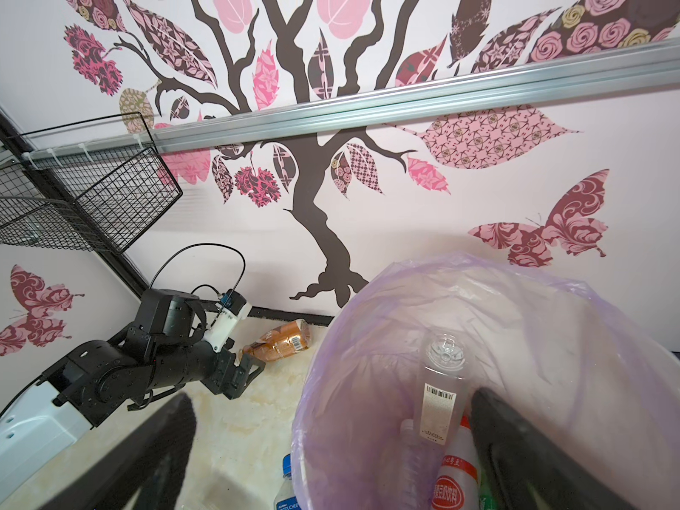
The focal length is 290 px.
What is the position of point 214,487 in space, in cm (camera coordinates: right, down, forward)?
(-20.0, 34.4, 46.4)

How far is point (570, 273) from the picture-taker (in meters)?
0.468

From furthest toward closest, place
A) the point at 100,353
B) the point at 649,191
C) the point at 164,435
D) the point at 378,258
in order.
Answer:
the point at 378,258, the point at 649,191, the point at 100,353, the point at 164,435

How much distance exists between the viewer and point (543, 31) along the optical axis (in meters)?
0.279

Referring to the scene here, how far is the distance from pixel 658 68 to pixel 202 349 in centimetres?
61.3

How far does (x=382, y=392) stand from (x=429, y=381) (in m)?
0.076

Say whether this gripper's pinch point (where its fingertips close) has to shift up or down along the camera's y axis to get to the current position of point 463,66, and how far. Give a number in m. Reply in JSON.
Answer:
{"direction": "up", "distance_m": 0.243}

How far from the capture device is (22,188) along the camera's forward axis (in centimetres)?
54.8

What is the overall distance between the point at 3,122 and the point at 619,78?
92.5cm

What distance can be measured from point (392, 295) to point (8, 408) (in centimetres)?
41.0

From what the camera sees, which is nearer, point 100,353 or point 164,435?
point 164,435

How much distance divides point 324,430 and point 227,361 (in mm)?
283

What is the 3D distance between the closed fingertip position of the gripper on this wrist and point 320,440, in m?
0.158

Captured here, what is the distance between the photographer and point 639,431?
8.80 inches

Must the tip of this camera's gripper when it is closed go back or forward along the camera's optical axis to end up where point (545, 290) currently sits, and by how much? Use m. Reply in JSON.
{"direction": "forward", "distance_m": 0.163}

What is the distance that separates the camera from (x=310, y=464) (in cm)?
19.9

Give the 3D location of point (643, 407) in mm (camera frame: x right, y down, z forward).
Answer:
(215, 101, 216)

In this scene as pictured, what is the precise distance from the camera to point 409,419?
44.5 cm

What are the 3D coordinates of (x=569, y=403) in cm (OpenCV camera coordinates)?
(22.9, 13.8, 30.0)

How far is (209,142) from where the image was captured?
40.8cm

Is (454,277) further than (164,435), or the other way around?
(454,277)

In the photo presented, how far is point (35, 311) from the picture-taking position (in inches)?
23.41

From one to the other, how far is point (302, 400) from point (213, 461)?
0.391 metres

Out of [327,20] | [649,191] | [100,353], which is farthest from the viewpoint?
[649,191]

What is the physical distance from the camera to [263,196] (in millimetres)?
511

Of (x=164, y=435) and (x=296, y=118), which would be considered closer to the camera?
(x=164, y=435)

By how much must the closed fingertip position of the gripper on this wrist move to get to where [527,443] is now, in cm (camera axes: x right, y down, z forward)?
(4.9, -0.4, -2.4)
